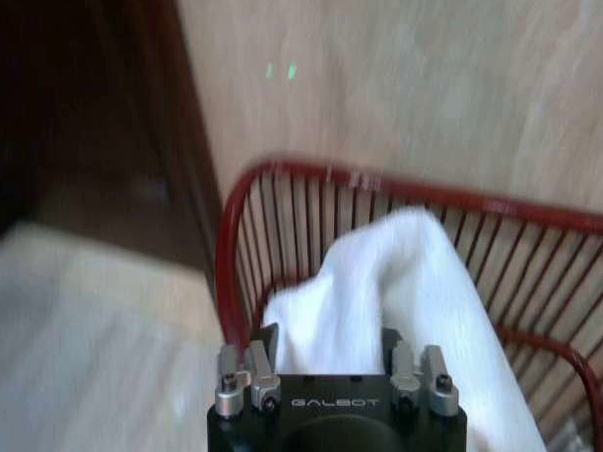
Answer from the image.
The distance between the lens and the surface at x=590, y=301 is 12.1in.
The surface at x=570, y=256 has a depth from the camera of 11.6in.
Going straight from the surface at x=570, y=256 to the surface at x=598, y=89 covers 4.7in.
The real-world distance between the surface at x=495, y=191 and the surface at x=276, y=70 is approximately 9.1in.
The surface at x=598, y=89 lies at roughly 9.2in from the camera.
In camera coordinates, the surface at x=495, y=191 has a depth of 11.9in.
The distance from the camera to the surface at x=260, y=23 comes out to 11.9in.
